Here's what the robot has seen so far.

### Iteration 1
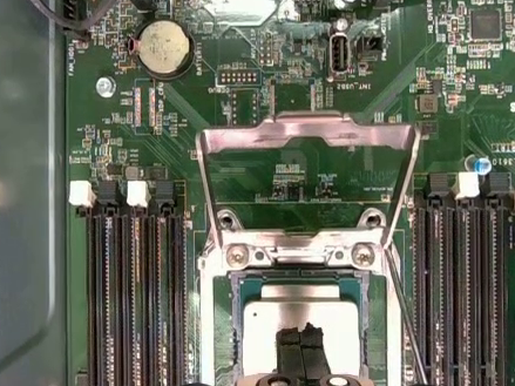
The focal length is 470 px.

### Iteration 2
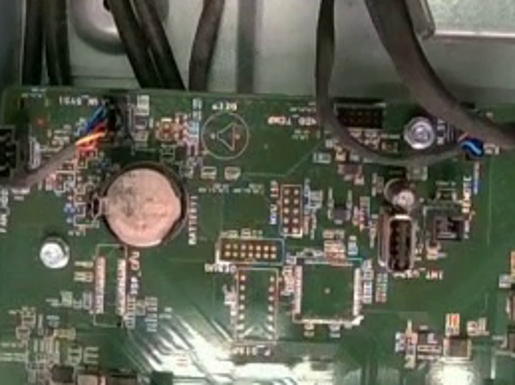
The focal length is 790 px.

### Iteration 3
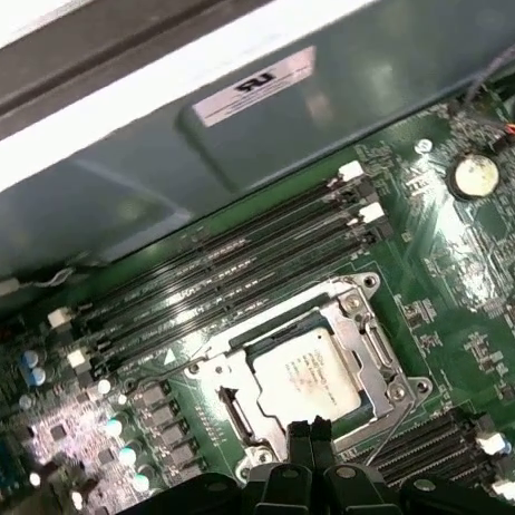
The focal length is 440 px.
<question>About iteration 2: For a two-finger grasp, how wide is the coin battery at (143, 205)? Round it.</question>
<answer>2 cm wide.</answer>
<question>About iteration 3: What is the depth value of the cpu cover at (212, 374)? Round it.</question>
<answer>The depth is 21 cm.</answer>
